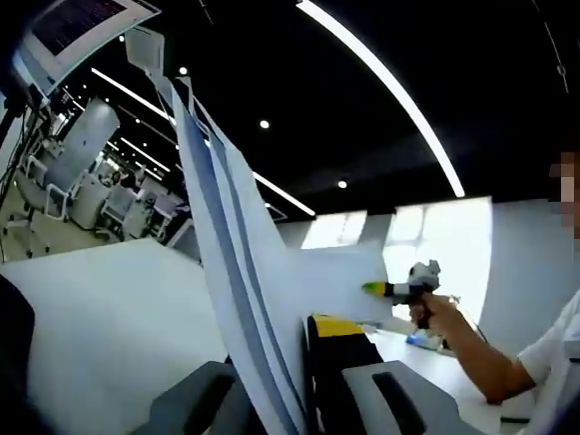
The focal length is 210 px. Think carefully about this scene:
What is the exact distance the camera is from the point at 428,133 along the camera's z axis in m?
1.60

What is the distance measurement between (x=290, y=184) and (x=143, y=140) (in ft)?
16.23

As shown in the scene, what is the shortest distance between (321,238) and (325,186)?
1.24 meters

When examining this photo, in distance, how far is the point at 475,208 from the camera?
6.801 ft

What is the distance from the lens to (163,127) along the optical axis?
14.245ft

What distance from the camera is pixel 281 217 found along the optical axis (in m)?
6.68

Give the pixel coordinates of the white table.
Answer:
(100, 315)

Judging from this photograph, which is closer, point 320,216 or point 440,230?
point 440,230

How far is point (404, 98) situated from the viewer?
1418 mm

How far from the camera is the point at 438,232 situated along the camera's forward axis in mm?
2465

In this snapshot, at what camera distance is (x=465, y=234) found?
2.07m

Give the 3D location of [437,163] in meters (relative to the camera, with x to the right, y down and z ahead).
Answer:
(2.041, -0.748, 2.321)

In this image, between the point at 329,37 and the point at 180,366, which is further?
the point at 329,37

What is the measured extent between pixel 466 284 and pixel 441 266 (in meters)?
0.47

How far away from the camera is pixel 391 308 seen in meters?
0.38

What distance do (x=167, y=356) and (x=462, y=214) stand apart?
3.31 m

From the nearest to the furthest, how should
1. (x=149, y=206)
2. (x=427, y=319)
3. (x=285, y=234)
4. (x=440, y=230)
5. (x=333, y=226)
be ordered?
(x=427, y=319) → (x=440, y=230) → (x=149, y=206) → (x=333, y=226) → (x=285, y=234)

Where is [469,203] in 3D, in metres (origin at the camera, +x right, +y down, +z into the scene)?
(2.573, -0.195, 2.196)
